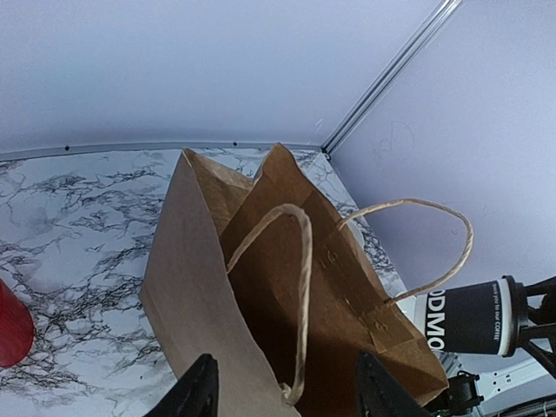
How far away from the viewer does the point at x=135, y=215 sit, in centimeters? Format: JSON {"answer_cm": 47.5}
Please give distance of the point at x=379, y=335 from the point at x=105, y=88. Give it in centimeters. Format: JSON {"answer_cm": 56.5}
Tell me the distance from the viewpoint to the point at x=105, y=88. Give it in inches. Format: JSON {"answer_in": 17.1}
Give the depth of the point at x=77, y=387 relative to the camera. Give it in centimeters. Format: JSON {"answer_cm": 27.8}
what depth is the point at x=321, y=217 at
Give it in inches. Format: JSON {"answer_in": 9.7}
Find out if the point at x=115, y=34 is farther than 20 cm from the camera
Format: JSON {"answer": true}
